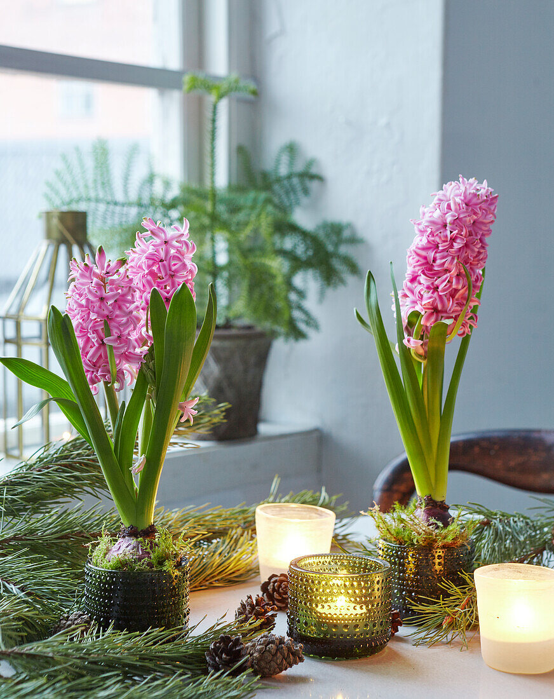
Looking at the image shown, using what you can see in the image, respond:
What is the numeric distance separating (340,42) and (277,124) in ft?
0.74

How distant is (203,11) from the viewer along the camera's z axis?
1694mm

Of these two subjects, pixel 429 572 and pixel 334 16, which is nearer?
pixel 429 572

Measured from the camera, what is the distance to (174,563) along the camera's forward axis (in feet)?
1.75

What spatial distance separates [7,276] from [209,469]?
52 centimetres

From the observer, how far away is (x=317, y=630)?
0.52 metres

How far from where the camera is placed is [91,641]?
17.9 inches

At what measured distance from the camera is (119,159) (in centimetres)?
160

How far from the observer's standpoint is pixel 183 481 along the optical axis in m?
1.42

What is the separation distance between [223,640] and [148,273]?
243mm

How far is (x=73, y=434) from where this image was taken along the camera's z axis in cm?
112

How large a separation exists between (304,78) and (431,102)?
33 centimetres

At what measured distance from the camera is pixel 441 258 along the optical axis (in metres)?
0.59

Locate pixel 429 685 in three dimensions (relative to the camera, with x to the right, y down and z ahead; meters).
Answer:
(0.09, 0.21, 0.49)

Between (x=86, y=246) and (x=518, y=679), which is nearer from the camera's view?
(x=518, y=679)

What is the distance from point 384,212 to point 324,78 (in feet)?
1.06

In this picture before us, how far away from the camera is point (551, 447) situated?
1039 millimetres

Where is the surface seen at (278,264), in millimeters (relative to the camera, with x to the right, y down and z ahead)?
(3, -163, 1493)

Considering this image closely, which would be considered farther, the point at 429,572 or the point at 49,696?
the point at 429,572

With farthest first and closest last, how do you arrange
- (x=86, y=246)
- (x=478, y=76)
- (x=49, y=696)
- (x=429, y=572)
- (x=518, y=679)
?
(x=478, y=76)
(x=86, y=246)
(x=429, y=572)
(x=518, y=679)
(x=49, y=696)

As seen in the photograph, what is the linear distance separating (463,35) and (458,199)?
0.99 m

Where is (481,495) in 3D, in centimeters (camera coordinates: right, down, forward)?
(39, 28, 148)

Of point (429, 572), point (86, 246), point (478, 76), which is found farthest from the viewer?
point (478, 76)
